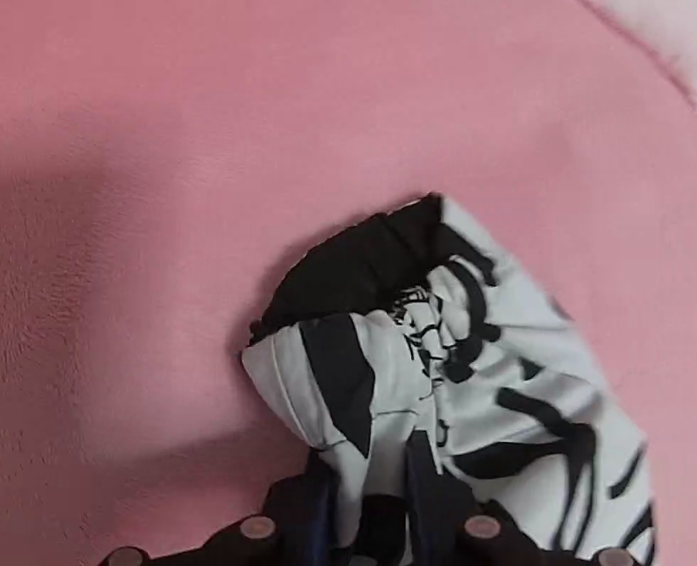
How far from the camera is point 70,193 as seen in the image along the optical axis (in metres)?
0.112

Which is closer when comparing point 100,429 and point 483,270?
point 100,429

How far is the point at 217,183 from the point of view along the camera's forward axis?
0.134m

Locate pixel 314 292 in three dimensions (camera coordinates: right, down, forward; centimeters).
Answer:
(-1.0, 0.3, 12.6)

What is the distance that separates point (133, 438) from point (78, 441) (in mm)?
17

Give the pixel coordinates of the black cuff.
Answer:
(365, 254)

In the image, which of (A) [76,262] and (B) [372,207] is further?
(B) [372,207]

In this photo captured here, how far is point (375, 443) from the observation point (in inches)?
4.35

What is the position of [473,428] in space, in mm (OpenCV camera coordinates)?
(40, 46, 130)

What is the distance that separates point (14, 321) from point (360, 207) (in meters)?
0.120

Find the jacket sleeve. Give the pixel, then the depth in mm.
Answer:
(458, 397), 130 mm

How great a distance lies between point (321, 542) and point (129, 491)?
61mm

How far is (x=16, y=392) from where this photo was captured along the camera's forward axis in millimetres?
93

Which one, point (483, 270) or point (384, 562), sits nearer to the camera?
point (384, 562)

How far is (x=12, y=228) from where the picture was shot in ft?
0.334

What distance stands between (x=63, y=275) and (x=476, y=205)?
0.160m

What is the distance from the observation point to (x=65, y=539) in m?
0.088

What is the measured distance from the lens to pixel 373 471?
10.7 centimetres

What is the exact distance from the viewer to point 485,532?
0.071m
